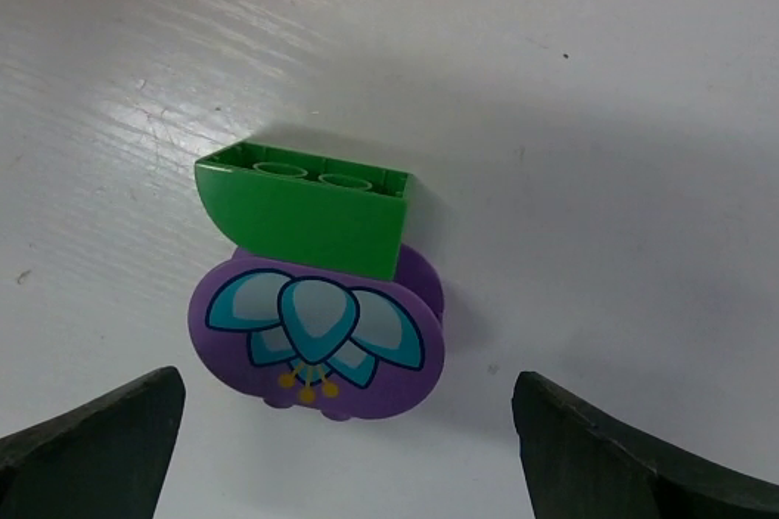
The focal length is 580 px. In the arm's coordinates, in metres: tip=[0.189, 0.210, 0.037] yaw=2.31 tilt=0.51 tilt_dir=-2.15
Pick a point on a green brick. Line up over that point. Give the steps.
Green brick: pixel (306, 213)
Where the gripper would land: (345, 384)
Gap right in the image ≈ -0.004 m
Gap up in the image ≈ 0.047 m
Image right, in the arm's axes = (cos(yaw), sin(yaw)) = (cos(2.31), sin(2.31)) = (-0.674, 0.739)
Image up, in the arm's axes = (-sin(yaw), cos(yaw)) = (-0.739, -0.674)
Move = gap right × image right + gap up × image up = -0.004 × (-0.674, 0.739) + 0.047 × (-0.739, -0.674) = (-0.032, -0.035) m
Target = tip + move = (0.189, 0.210) + (-0.032, -0.035) = (0.157, 0.175) m
Distance to move = √((-0.032)² + (-0.035)²) = 0.047 m
Lined up already (within 0.02 m)? 0.047 ≥ 0.02, so no
